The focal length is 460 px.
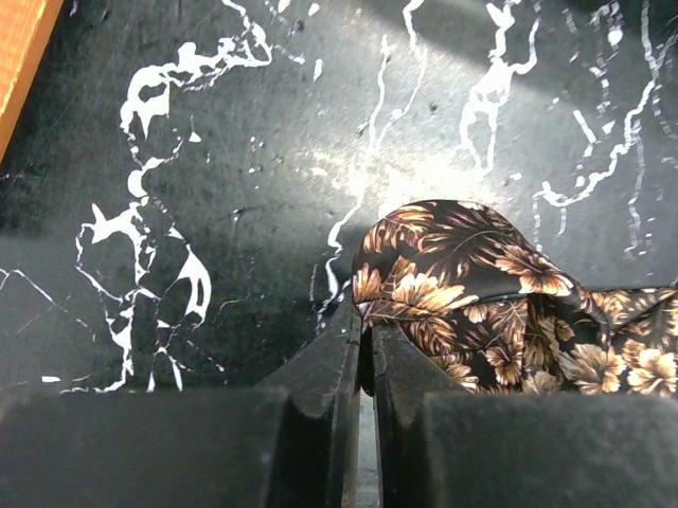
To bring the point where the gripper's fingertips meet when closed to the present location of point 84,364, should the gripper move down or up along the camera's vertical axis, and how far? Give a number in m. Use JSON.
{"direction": "down", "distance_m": 0.024}

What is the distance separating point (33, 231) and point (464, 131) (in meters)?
0.18

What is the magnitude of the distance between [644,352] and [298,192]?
0.18 meters

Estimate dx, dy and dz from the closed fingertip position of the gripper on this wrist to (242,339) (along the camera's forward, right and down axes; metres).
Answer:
(0.042, -0.048, 0.016)

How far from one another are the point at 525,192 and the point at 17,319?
21.4cm

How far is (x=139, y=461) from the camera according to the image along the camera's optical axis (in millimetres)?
32

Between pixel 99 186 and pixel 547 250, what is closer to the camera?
pixel 99 186

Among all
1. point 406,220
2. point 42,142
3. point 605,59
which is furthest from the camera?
point 605,59

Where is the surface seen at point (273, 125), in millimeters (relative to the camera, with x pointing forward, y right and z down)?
(188, -26, -52)

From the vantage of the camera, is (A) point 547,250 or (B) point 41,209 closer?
(B) point 41,209

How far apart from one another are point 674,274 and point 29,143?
0.29 metres

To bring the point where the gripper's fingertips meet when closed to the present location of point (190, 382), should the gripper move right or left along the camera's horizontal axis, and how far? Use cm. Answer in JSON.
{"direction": "left", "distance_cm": 6.9}

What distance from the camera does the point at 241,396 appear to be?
34mm

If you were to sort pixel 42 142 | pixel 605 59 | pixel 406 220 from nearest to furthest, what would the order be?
pixel 406 220, pixel 42 142, pixel 605 59

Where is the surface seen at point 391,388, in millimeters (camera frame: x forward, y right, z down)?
(79, 9, 23)

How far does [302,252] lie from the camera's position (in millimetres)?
192

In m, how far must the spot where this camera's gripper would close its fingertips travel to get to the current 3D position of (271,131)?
0.09

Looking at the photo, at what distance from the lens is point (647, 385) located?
21.0cm

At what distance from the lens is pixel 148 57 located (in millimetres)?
181

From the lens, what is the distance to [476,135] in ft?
0.65

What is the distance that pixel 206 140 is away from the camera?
0.609ft

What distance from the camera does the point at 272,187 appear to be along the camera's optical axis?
190 mm

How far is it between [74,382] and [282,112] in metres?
0.13

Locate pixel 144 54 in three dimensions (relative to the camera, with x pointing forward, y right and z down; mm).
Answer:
(181, -74, -77)

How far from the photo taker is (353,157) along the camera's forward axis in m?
0.19

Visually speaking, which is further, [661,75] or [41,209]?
[661,75]

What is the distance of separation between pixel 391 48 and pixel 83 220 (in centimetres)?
14.1
